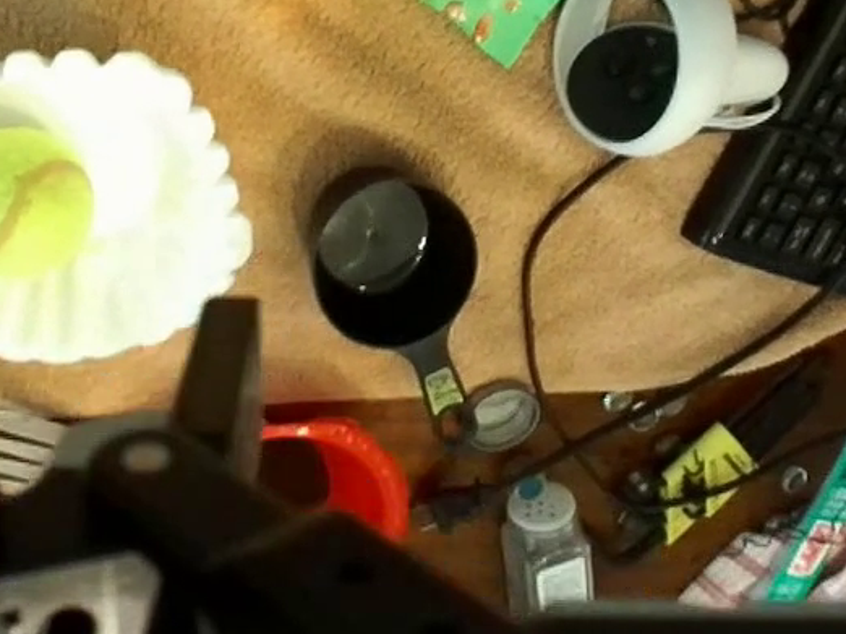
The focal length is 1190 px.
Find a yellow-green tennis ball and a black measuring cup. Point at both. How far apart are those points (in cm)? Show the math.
Yellow-green tennis ball: at (12, 188), depth ≈ 47.3 cm
Black measuring cup: at (394, 240), depth ≈ 59.7 cm
Offset in the image plane ≈ 15.9 cm
Depth offset = 59.7 - 47.3 = 12.4 cm
Total distance = √(offset in the image plane² + depth offset²) = √(15.9² + 12.4²) = 20.2 cm
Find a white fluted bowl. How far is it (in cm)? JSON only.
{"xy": [106, 305], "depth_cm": 53.5}
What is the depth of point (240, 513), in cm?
10.4
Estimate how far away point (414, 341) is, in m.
0.58
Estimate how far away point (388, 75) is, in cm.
55.5
